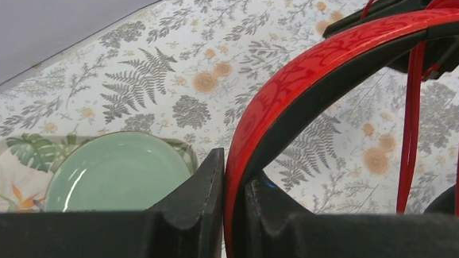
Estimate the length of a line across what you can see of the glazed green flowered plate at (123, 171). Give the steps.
Physical size ≈ 18.4 cm
Edges: (57, 171), (191, 170)
Size in the image = √((191 - 57)² + (171 - 170)²) = 134 px
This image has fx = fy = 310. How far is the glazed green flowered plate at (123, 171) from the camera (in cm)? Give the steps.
Depth = focal length × physical size / size in the image = 310 × 18.4 / 134 = 42.6 cm
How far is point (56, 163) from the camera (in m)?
0.452
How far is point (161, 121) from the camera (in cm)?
49.9
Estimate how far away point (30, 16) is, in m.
0.455
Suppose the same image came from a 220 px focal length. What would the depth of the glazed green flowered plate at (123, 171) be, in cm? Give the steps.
Depth = focal length × physical size / size in the image = 220 × 18.4 / 134 = 30.2 cm
